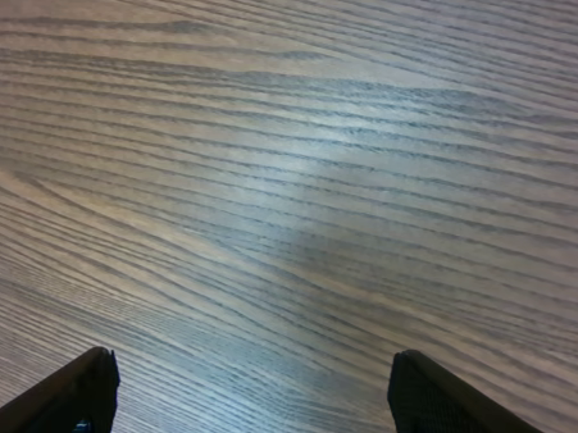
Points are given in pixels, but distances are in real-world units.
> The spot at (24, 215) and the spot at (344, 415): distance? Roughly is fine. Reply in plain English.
Roughly 0.24 m in a straight line.
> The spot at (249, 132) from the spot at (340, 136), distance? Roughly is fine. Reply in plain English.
Approximately 0.05 m.
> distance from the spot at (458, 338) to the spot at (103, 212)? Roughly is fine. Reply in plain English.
Roughly 0.22 m.
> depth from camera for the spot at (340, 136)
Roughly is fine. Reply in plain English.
0.24 m.
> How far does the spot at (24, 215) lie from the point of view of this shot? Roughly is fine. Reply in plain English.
Roughly 0.26 m from the viewpoint.
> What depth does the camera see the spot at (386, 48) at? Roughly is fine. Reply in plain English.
Somewhere near 0.23 m.
